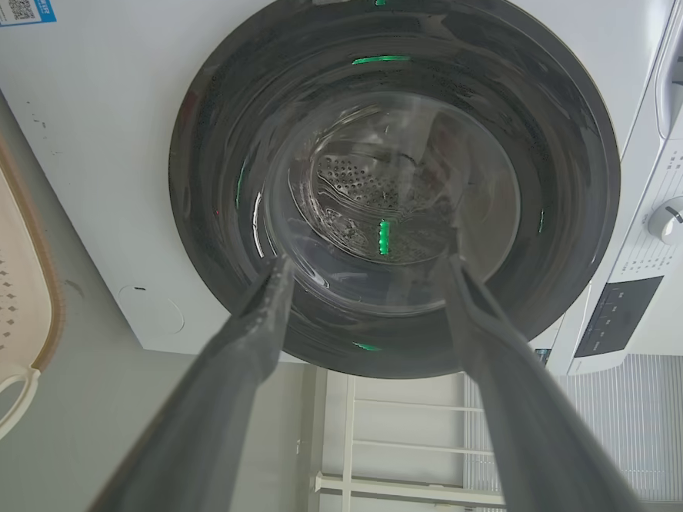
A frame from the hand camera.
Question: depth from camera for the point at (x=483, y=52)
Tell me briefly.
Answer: Somewhere near 12.2 inches.

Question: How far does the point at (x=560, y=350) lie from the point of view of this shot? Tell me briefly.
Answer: The point at (x=560, y=350) sits about 21.7 inches away.

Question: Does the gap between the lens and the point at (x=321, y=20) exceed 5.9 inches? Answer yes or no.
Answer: yes

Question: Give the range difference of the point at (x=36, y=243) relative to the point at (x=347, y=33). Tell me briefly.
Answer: It's 2.6 inches deeper.

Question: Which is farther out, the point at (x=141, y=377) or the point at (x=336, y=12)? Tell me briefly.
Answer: I'd go with the point at (x=141, y=377).

